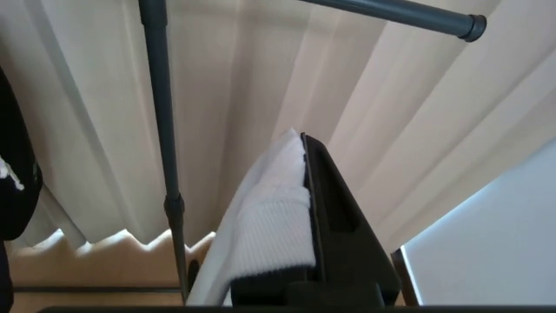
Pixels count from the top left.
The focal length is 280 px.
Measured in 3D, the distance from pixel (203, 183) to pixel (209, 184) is 2.9 cm.
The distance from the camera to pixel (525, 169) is 83.0 cm.
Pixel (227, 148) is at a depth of 83.8 cm.
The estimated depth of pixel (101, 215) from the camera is 106.9 cm.
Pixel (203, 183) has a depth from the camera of 93.8 cm.
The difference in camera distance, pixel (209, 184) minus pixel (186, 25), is 44.0 cm.
